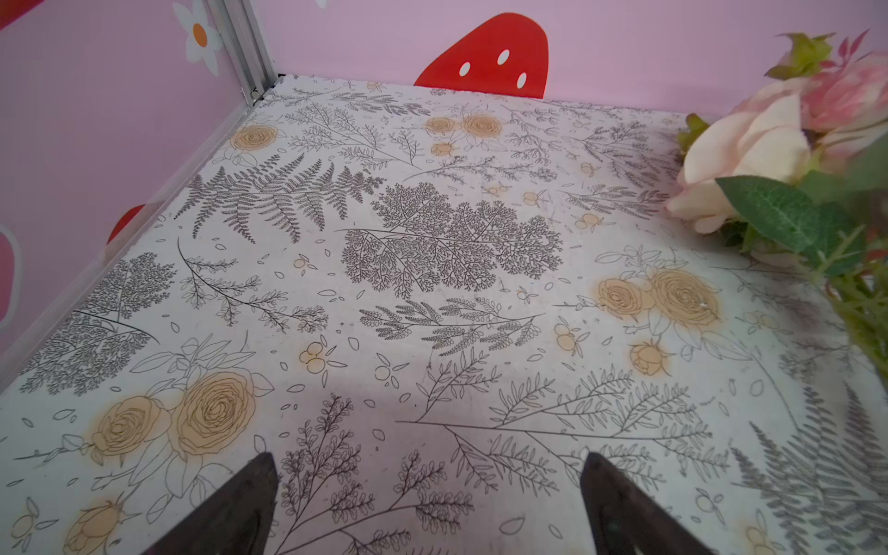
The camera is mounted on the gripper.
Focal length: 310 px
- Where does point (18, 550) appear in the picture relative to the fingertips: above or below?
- below
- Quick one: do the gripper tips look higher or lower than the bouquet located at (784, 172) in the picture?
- lower
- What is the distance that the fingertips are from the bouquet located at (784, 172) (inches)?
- 9 in
